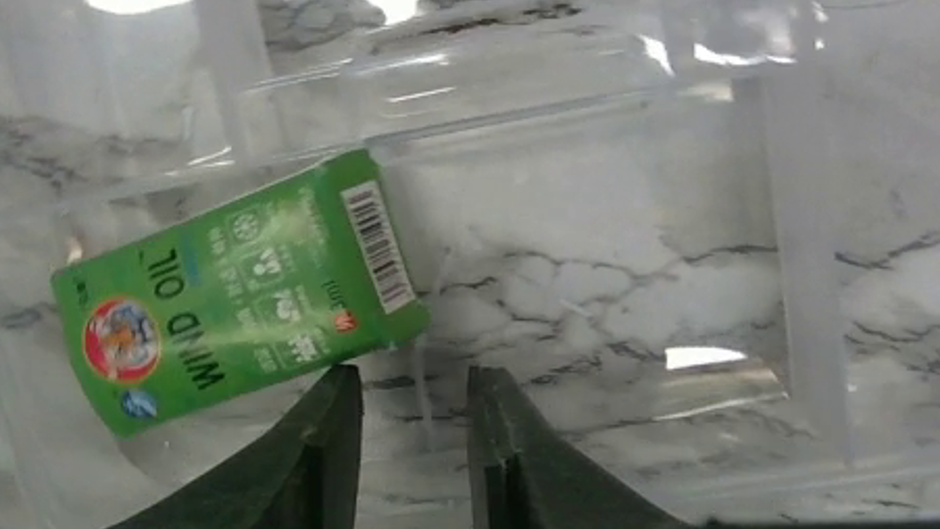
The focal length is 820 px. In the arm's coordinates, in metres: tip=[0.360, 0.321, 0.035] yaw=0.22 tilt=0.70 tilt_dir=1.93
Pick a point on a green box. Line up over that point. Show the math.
Green box: pixel (284, 284)
Where the gripper would land: (425, 355)
Error right in the image ≈ -0.020 m
Error up in the image ≈ 0.019 m
Image right, in the arm's axes = (cos(yaw), sin(yaw)) = (cos(0.22), sin(0.22)) = (0.976, 0.218)
Image up, in the arm's axes = (-sin(yaw), cos(yaw)) = (-0.218, 0.976)
Move = error right · image right + error up · image up = -0.020 · (0.976, 0.218) + 0.019 · (-0.218, 0.976) = (-0.024, 0.014) m
Goal = tip + move = (0.360, 0.321) + (-0.024, 0.014) = (0.336, 0.335) m
Distance to move = √((-0.024)² + 0.014²) = 0.028 m
Lined up to begin with (within 0.02 m)? 0.028 ≥ 0.02, so no
